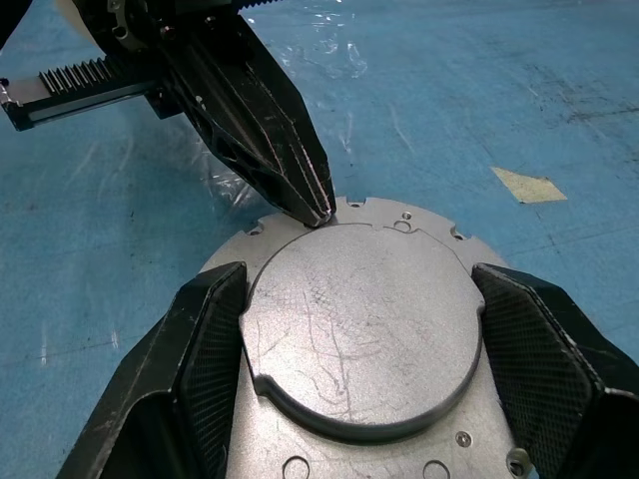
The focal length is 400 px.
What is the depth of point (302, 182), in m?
0.109
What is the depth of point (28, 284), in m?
0.152
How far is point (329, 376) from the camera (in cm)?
7.7
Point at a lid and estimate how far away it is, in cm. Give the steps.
Pixel: (364, 323)
Edges: (249, 309), (478, 340)
Apparent span = √((478 - 249)² + (340 - 309)²) = 231 px
True span ≈ 5.0 cm
Distance = focal length · true span / apparent span = 400 · 5.0 / 231 = 8.7 cm
